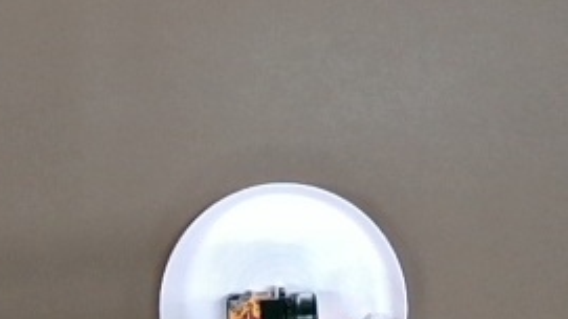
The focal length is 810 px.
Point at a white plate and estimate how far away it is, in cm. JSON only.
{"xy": [294, 238], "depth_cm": 62.1}
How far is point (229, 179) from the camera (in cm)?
62.8
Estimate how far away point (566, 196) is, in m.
0.626
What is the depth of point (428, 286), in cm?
62.1
